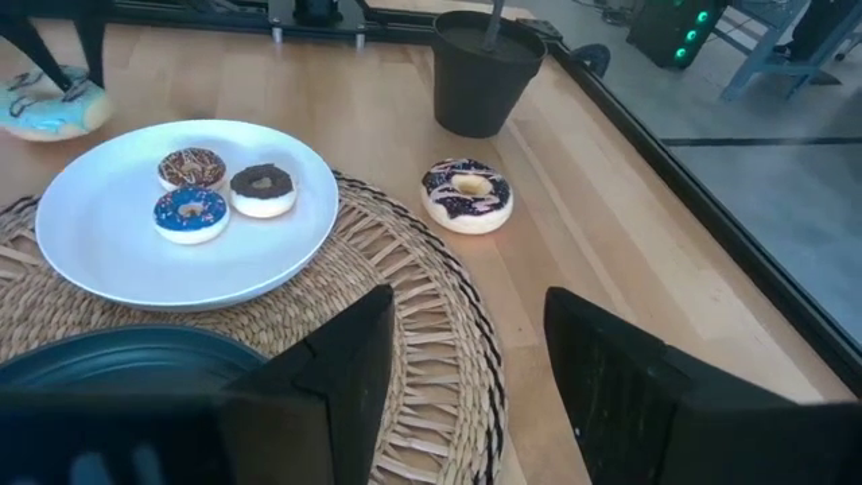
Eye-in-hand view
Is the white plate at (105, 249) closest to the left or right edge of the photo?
left
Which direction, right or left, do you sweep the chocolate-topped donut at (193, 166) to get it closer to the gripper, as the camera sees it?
right
